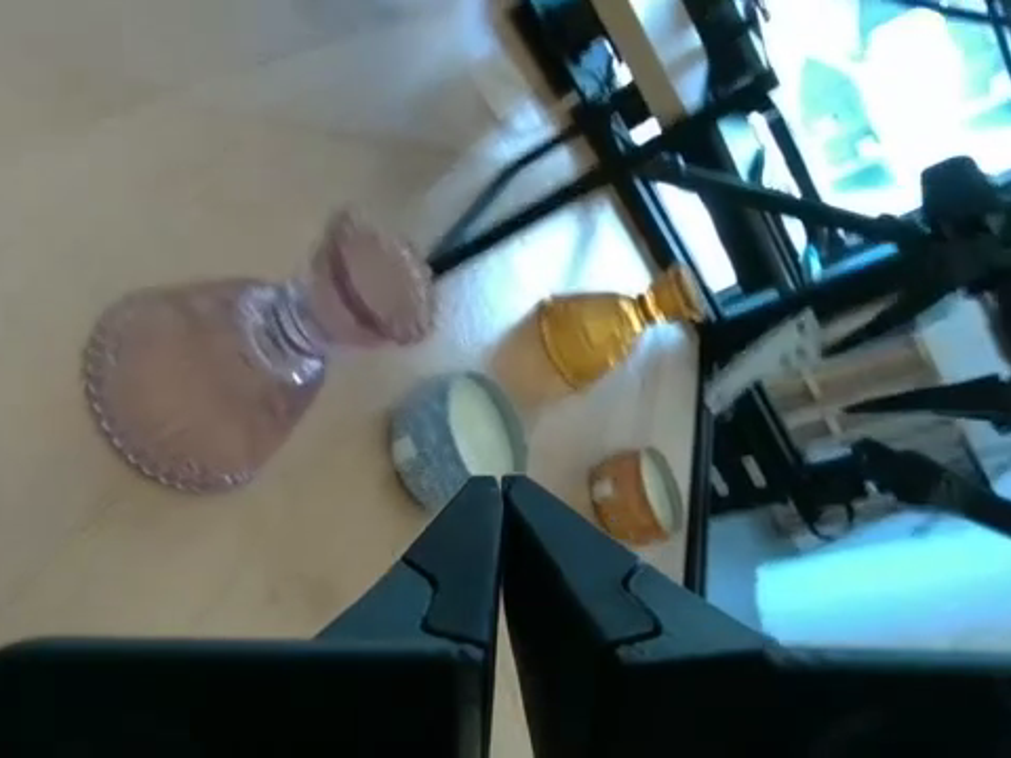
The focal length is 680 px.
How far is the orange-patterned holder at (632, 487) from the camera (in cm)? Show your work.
Real size ≈ 5.5 cm
Opposite edges: (621, 454), (650, 542)
Size in the image = √((650 - 621)² + (542 - 454)²) = 93 px
Depth = focal length · real size / size in the image = 680 · 5.5 / 93 = 40.2 cm
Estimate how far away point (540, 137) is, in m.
0.574
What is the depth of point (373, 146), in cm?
36.4
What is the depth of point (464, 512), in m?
0.089
